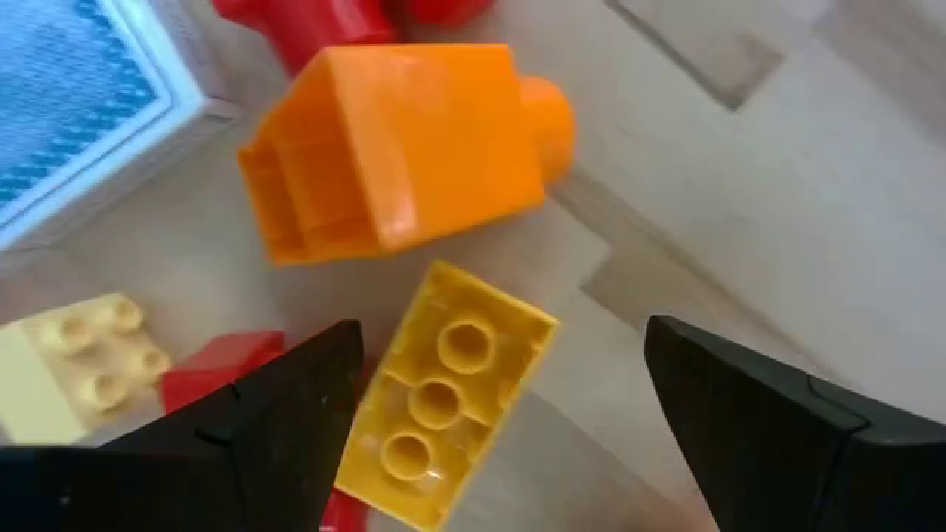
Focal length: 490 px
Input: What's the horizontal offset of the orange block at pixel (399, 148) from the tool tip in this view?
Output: left 2.1 centimeters
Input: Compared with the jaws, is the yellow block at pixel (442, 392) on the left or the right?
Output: left
